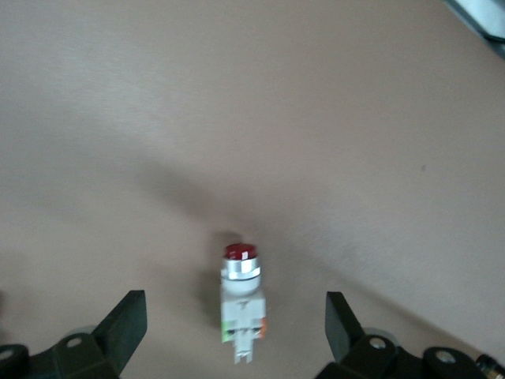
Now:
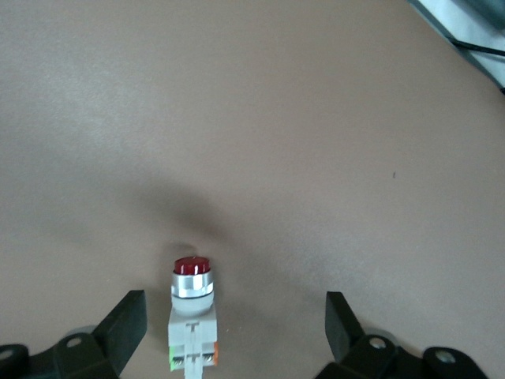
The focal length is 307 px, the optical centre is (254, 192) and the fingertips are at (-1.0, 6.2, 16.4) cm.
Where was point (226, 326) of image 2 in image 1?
[269, 304]
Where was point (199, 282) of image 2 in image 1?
[247, 266]
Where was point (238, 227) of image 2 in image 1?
[271, 215]
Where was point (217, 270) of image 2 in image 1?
[261, 255]
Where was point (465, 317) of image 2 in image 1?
[487, 301]
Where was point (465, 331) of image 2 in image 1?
[488, 313]
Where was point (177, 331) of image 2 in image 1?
[230, 308]
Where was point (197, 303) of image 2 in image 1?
[246, 284]
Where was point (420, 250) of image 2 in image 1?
[446, 238]
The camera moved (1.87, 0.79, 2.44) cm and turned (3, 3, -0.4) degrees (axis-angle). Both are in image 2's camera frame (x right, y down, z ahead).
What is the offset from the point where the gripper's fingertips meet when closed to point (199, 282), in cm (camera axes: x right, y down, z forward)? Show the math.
Same point in image 1: (247, 266)
Lens distortion: small
With the camera's turn undone = (247, 266) rotated by (-3, -3, 0.4) degrees = (230, 283)
Disparity in x = 230 - 199 = 31 px
Pixels from centre = 230 - 254 = -24 px
Depth = (focal length * move right - pixels from centre * move ahead) / disparity = (307 * 1.87 - (-24) * 2.44) / 31 = (574.09 - (-58.56)) / 31 = 632.65 / 31 = 20.4 cm
Right of the camera = (x - centre x) * depth / focal length = (199 - 254) * 20.4 / 307 = -3.7 cm
Down from the camera = (y - centre y) * depth / focal length = (282 - 192) * 20.4 / 307 = 6.0 cm
From the fingertips = (right, down, depth) - fingertips = (-3.7, 6.0, 20.4) - (-1.0, 6.2, 16.4) = (-2.7, -0.2, 4.0) cm
Between the fingers? no
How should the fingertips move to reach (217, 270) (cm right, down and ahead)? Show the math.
Same point in image 1: (261, 255)
Lens distortion: small
With the camera's turn undone = (261, 255) rotated by (-3, -3, 0.4) degrees = (244, 272)
Disparity in x = 244 - 217 = 27 px
Pixels from centre = 244 - 254 = -10 px
Depth = (focal length * move right - pixels from centre * move ahead) / disparity = (307 * 1.87 - (-10) * 2.44) / 27 = (574.09 - (-24.4)) / 27 = 598.49 / 27 = 22.2 cm
Right of the camera = (x - centre x) * depth / focal length = (217 - 254) * 22.2 / 307 = -2.7 cm
Down from the camera = (y - centre y) * depth / focal length = (270 - 192) * 22.2 / 307 = 5.6 cm
From the fingertips = (right, down, depth) - fingertips = (-2.7, 5.6, 22.2) - (-1.0, 6.2, 16.4) = (-1.7, -0.6, 5.8) cm
Between the fingers? no
